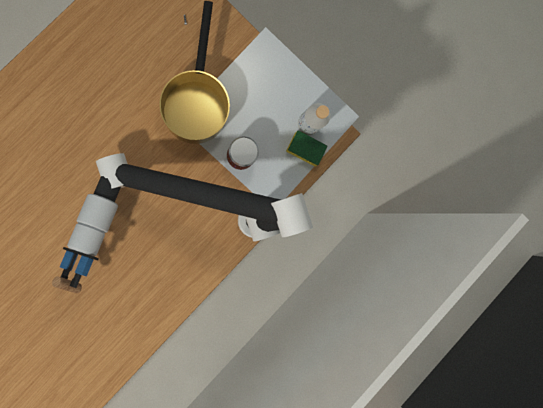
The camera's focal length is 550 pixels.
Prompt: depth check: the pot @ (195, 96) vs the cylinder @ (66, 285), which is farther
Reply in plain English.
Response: The farther one is the pot.

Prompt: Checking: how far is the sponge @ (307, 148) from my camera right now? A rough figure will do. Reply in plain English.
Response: Depth: 144cm.

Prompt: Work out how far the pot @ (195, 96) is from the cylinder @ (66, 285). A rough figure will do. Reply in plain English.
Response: I'd say 57cm.

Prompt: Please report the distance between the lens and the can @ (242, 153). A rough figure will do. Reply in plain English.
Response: 134cm, roughly.

